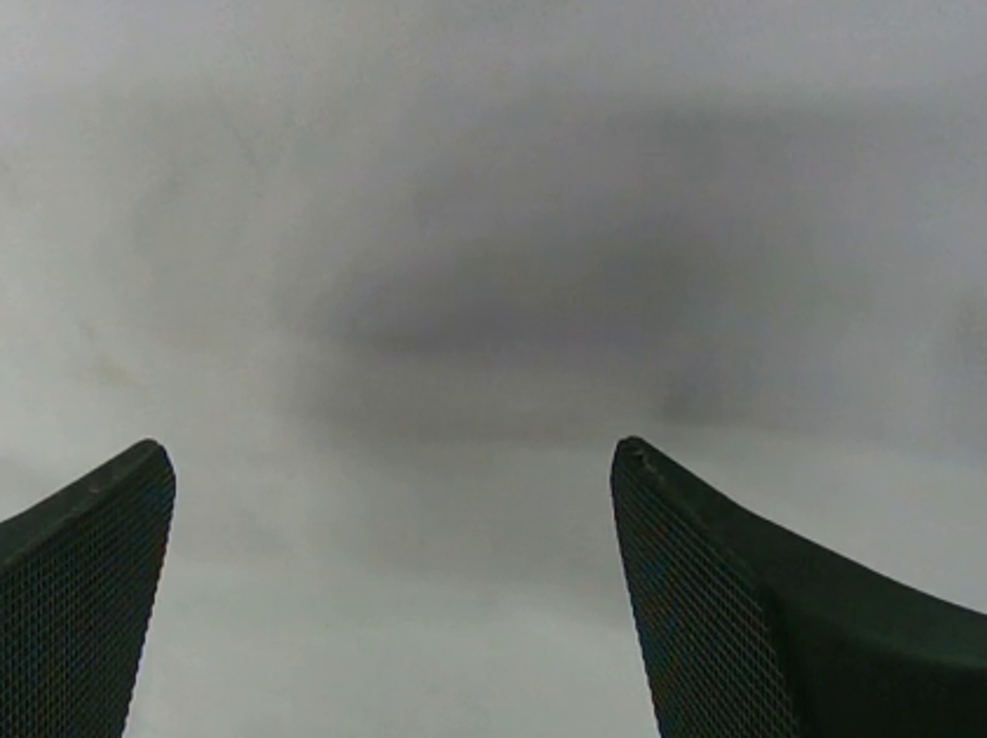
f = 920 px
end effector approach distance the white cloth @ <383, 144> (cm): 4
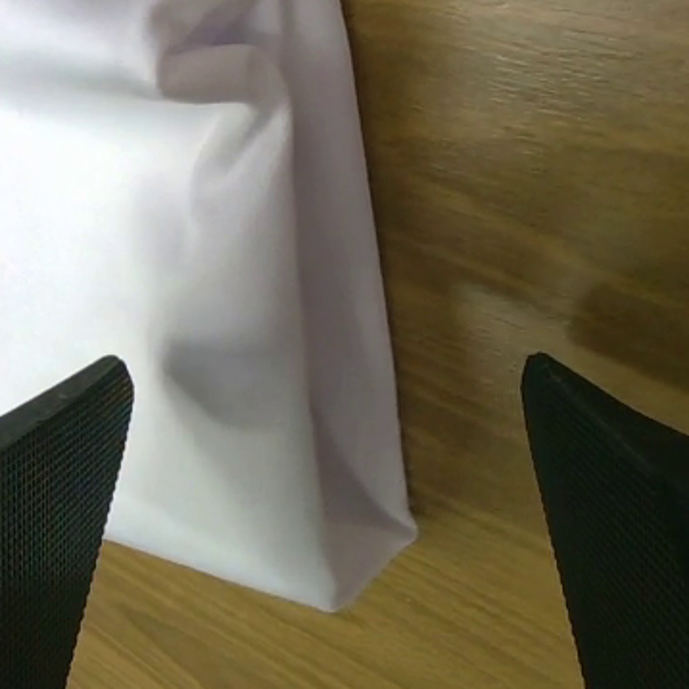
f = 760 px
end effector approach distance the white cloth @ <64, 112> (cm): 5
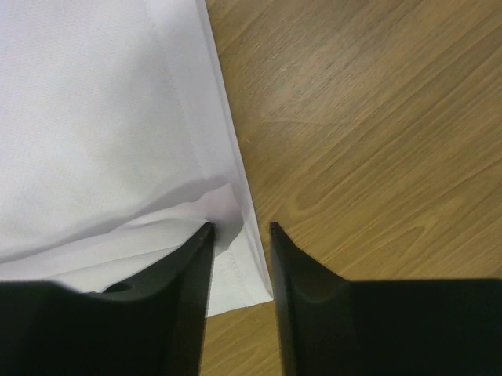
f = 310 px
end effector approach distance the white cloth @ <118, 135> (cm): 3
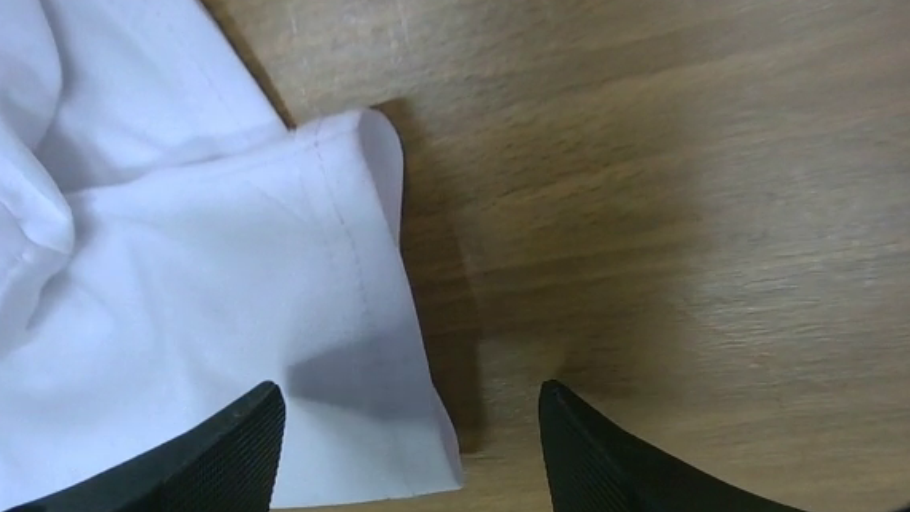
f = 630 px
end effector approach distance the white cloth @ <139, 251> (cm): 3
